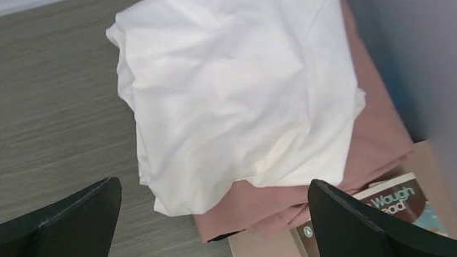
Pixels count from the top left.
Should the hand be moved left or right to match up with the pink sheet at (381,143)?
right
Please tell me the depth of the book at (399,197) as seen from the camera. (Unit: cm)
32 cm
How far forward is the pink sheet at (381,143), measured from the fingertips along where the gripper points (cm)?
12 cm
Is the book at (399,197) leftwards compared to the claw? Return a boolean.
false
